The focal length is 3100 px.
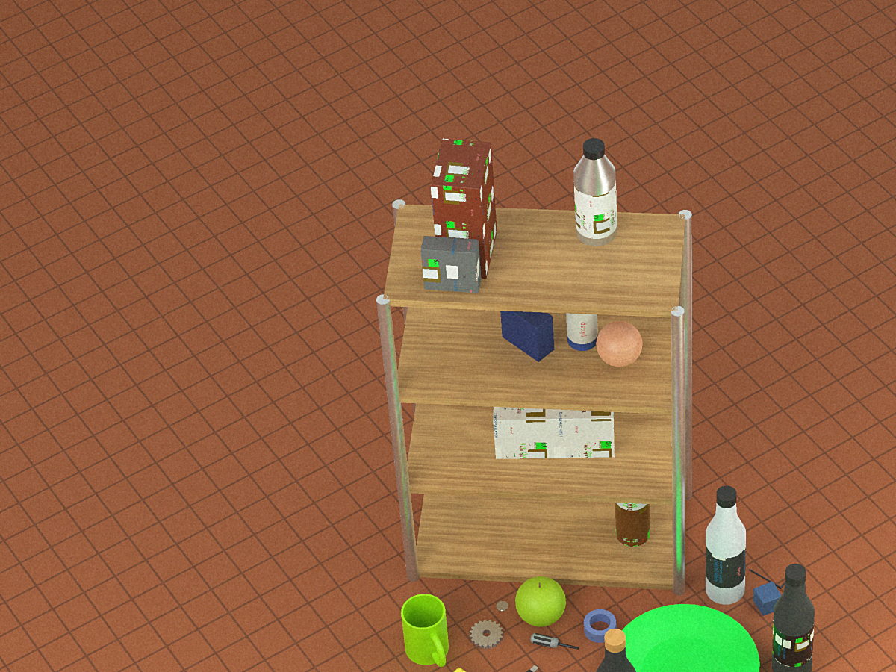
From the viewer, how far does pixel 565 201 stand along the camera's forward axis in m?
5.332

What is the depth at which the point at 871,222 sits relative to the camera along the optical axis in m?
5.257

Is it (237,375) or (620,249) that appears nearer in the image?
(620,249)

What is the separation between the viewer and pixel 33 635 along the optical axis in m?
4.768

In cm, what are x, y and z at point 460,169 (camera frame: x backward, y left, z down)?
(-424.5, -1.7, -22.8)

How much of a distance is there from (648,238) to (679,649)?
67.9 cm

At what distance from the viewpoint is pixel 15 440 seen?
16.535 ft

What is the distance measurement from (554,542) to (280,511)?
44.3cm

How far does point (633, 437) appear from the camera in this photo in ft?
15.350

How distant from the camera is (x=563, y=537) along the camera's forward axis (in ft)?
15.814

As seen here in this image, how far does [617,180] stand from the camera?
211.03 inches

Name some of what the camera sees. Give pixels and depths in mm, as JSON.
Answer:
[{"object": "bottle", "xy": [595, 196], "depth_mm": 4305}]

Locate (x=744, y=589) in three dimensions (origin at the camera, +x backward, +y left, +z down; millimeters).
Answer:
(-4742, -455, 388)

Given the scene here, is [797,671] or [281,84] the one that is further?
[281,84]

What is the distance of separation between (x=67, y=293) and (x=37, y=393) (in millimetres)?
228

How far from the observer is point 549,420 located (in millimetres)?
4596

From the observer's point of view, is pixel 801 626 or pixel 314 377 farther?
pixel 314 377

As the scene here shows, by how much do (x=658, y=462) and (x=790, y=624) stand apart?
319mm
